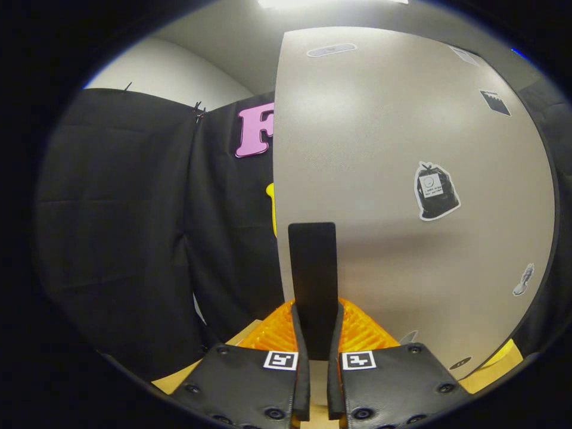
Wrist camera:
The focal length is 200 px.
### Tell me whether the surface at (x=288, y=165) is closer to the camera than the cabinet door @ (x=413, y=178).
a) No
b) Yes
a) No

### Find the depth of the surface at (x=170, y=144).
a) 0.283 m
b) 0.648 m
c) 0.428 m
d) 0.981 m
d) 0.981 m

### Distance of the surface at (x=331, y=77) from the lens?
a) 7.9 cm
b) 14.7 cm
b) 14.7 cm

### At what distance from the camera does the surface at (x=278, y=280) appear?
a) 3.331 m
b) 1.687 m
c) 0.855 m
c) 0.855 m

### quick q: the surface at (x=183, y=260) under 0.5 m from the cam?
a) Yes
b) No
b) No

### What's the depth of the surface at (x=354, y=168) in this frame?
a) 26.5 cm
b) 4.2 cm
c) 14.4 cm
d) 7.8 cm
c) 14.4 cm

